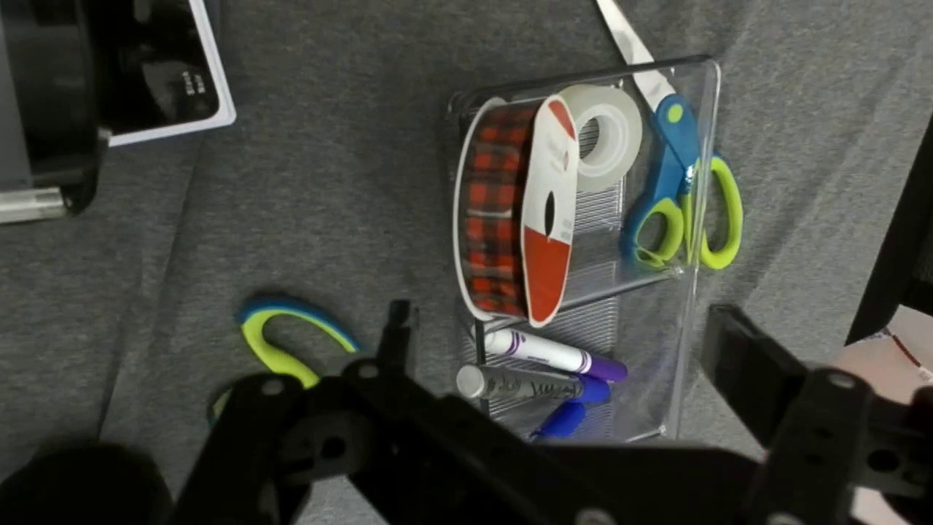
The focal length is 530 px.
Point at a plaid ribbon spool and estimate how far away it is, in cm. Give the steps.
Location: (500, 141)
Endpoints: (490, 312), (502, 105)
Size in pixels = sqrt((502 - 490)^2 + (312 - 105)^2) = 207 px
True size: about 8.4 cm
Distance from the camera = focal length * true size / size in pixels = 530 * 8.4 / 207 = 21.5 cm
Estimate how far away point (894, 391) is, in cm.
148.0
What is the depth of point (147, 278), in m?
0.237
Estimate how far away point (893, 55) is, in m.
0.366
